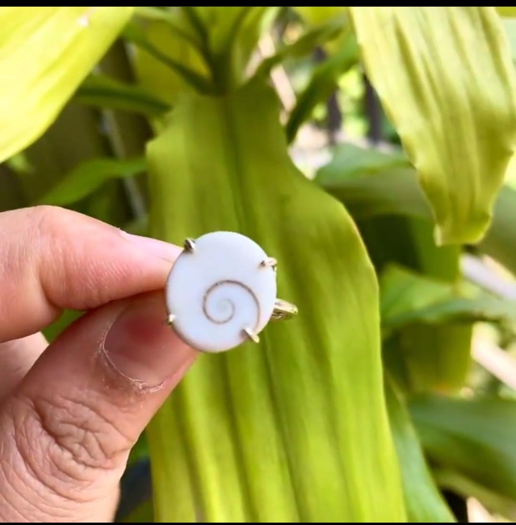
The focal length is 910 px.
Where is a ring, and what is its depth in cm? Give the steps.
Position in the image: (222, 292)
Edges: (177, 334), (265, 253)
Size in the image = √((265 - 177)² + (334 - 253)²) = 120 px
True size ≈ 1.7 cm
Depth = focal length · true size / size in the image = 910 · 1.7 / 120 = 12.9 cm
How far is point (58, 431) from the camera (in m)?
0.153
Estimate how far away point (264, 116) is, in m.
0.179
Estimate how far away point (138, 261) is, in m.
0.147
